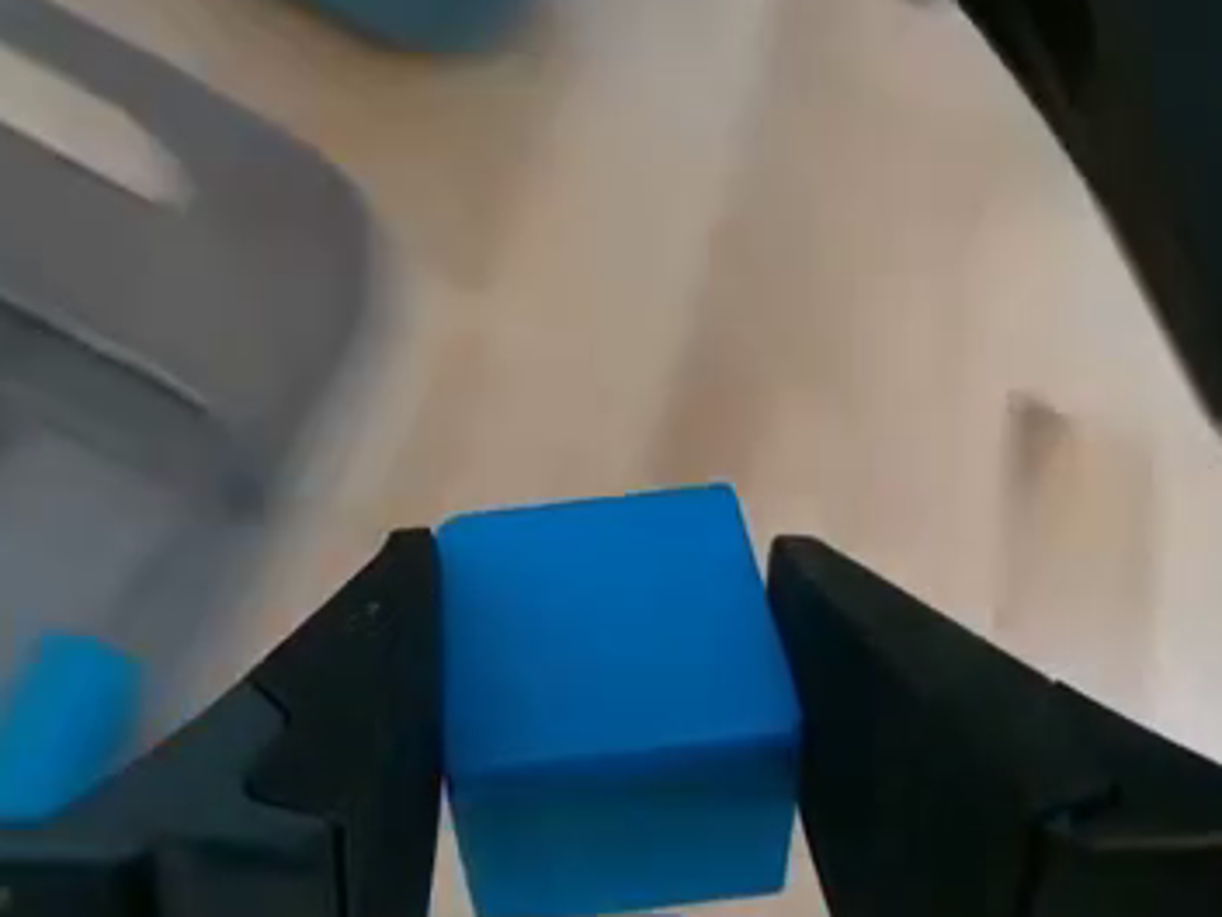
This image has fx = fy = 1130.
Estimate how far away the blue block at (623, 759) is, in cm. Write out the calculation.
Real span ≈ 3.6 cm
Edges: (594, 503), (641, 907)
Span in the image = √((641 - 594)² + (907 - 503)²) = 407 px
Depth = focal length × real span / span in the image = 1130 × 3.6 / 407 = 10.0 cm
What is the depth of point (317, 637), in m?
0.082
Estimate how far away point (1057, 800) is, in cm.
5.9
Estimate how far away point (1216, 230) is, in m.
0.105
